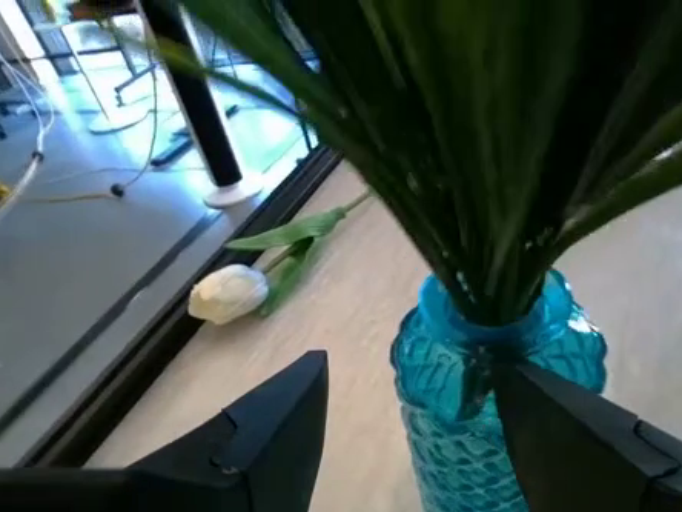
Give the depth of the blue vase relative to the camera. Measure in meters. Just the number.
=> 0.135
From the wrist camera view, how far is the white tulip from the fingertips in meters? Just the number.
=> 0.217
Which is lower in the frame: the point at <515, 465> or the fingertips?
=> the point at <515, 465>
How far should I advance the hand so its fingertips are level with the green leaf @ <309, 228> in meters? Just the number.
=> 0.259
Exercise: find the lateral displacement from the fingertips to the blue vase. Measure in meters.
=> 0.018 to the right
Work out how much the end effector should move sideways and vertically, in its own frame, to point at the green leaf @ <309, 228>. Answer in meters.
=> 0.058 to the left, then 0.032 down
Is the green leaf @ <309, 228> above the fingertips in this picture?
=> yes
